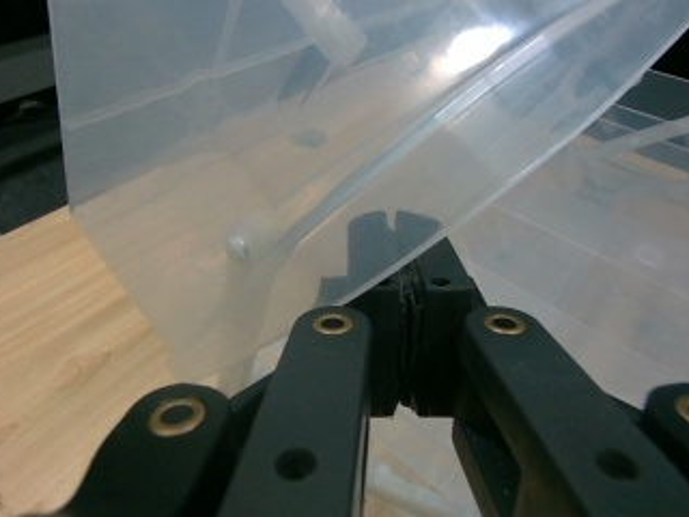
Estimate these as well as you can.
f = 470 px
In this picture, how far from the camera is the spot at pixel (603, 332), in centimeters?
Depth: 35.0 cm.
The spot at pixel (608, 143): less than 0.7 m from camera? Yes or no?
Yes.
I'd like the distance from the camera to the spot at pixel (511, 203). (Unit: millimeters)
It's about 455 mm away.
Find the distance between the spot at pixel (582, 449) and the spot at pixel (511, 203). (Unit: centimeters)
It comes to 43.3 cm.
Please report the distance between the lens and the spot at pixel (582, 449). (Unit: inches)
Its depth is about 2.0 in.
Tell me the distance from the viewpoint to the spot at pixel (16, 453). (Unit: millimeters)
Roughly 281 mm from the viewpoint.
